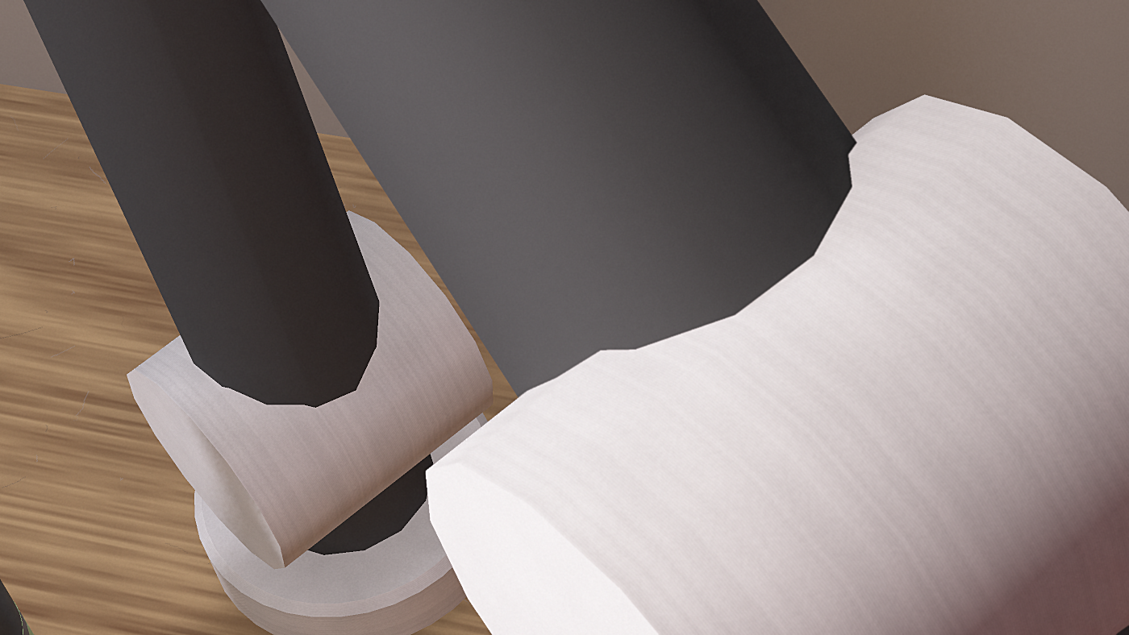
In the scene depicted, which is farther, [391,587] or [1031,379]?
[391,587]

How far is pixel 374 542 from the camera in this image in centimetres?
109.0

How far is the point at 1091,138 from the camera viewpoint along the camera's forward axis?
1110 mm

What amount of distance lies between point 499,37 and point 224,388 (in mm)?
573

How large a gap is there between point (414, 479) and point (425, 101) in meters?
0.64

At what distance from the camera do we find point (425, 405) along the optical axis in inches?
40.73

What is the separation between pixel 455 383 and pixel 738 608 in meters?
0.64

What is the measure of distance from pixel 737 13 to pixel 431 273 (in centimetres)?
75.8

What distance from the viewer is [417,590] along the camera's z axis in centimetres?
107.9

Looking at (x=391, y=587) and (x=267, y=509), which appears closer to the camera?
(x=267, y=509)

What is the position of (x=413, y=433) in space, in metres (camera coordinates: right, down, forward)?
(-0.059, 0.046, 1.037)

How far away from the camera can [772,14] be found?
1.11 metres

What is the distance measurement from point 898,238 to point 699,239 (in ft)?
0.11

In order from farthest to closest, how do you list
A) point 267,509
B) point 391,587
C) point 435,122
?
point 391,587
point 267,509
point 435,122

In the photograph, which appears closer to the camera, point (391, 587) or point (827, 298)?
point (827, 298)

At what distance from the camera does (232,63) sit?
0.88 meters

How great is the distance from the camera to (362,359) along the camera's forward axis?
101.4 cm

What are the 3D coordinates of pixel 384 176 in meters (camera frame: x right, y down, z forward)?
(-0.032, -0.025, 0.474)

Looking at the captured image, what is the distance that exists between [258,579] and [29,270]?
241 mm

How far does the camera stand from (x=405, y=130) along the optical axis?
0.46 m

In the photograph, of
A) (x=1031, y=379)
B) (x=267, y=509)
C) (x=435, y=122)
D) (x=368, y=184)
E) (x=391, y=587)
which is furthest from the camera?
(x=368, y=184)

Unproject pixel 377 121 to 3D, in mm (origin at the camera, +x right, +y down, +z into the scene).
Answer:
(-33, -35, 467)

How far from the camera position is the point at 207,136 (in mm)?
896
